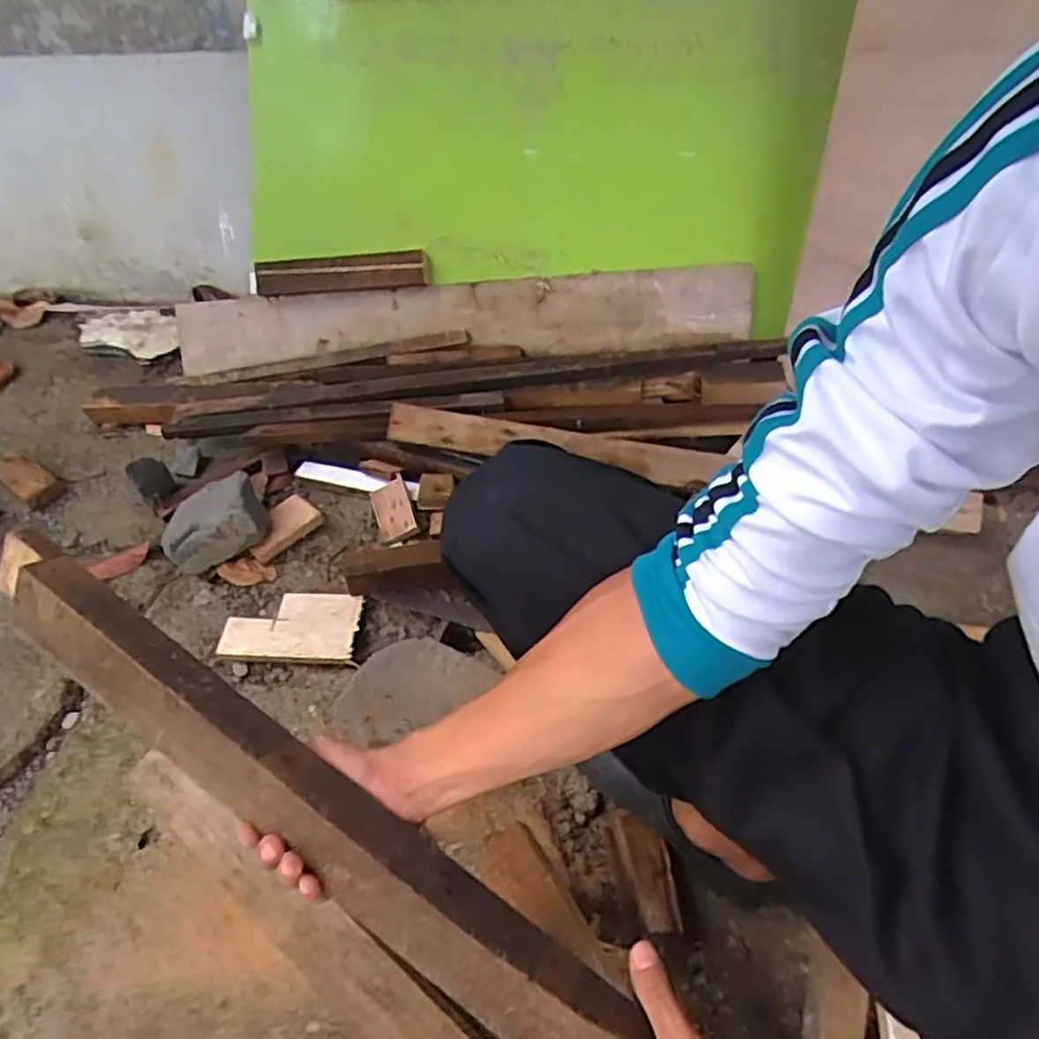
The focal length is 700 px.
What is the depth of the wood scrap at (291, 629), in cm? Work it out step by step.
Endpoints: (224, 625), (359, 630)
Actual size ≈ 18.2 cm
Apparent size = √((359 - 224)² + (630 - 625)²) = 135 px
Depth = focal length × actual size / apparent size = 700 × 18.2 / 135 = 94.4 cm
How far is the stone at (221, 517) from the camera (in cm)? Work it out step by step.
Endpoints: (163, 552), (260, 498)
Actual size ≈ 16.3 cm
Apparent size = √((260 - 163)² + (552 - 498)²) = 111 px
Depth = focal length × actual size / apparent size = 700 × 16.3 / 111 = 102.8 cm
